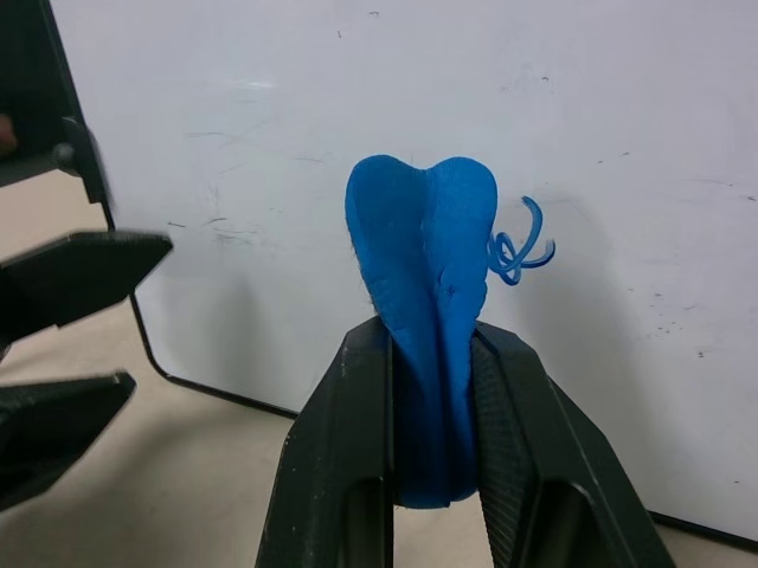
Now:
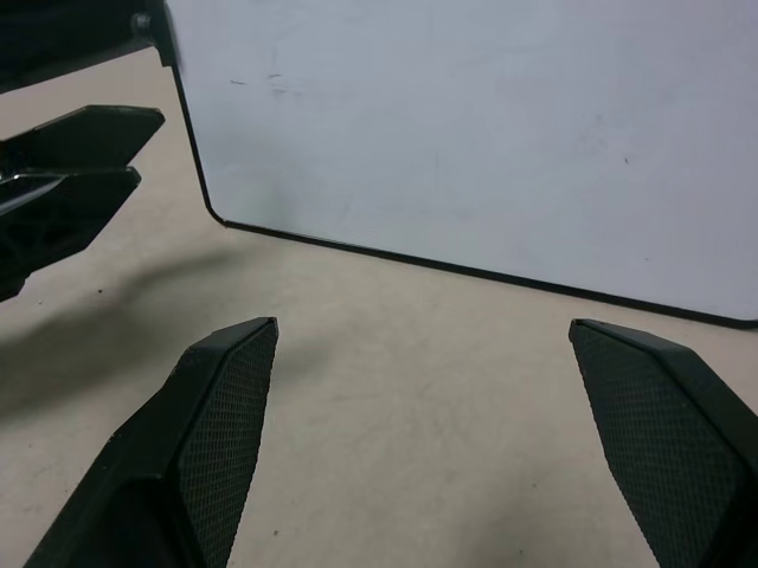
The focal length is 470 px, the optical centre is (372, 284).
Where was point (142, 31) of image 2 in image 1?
[65, 163]
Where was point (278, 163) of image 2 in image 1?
[229, 319]
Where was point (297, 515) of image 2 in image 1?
out of view
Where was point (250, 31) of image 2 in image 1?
[188, 167]
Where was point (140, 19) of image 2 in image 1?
[62, 150]
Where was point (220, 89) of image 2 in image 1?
[157, 230]
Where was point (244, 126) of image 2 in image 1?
[186, 273]
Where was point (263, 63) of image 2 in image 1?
[205, 204]
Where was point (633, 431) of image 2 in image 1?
on the gripper
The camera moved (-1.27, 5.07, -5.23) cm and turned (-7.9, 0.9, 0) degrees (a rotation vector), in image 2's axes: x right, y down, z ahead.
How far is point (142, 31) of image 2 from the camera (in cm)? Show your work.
In image 1: (65, 163)
Lens distortion: small
Without the rotation = (65, 163) rotated by (7.9, -0.9, 0) degrees = (39, 89)
Disparity in x = 39 - 142 = -103 px
Pixels from centre = 39 - 372 = -333 px
Depth = (focal length * move right - pixels from centre * move ahead) / disparity = (470 * (-1.27) - (-333) * (-5.23)) / (-103) = (-596.9 - 1741.59) / (-103) = -2338.49 / (-103) = 22.7 cm
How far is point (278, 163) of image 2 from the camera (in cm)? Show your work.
In image 1: (229, 319)
Lens distortion: small
Without the rotation = (229, 319) rotated by (7.9, -0.9, 0) degrees = (221, 254)
Disparity in y = 254 - 163 = 91 px
Pixels from centre = 254 - 284 = -30 px
Depth = (focal length * move down - pixels from centre * move ahead) / disparity = (470 * 5.07 - (-30) * (-5.23)) / 91 = (2382.9 - 156.9) / 91 = 2226 / 91 = 24.5 cm
